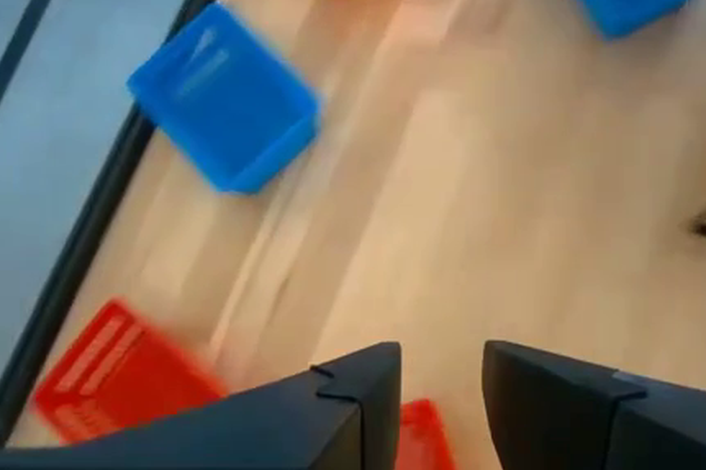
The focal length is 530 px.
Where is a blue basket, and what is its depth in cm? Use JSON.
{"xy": [217, 89], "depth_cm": 50.1}
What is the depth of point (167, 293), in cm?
46.8
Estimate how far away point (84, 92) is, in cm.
144.3
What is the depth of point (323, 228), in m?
0.468
